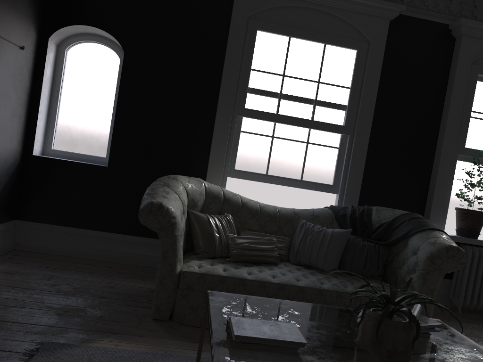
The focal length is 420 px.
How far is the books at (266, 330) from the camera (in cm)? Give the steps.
Opposite edges: (226, 330), (304, 338)
Real span ~ 34.2 cm
Span in pixels = sqrt((304 - 226)**2 + (338 - 330)**2) = 78 px
Depth = focal length * real span / span in pixels = 420 * 34.2 / 78 = 184.2 cm
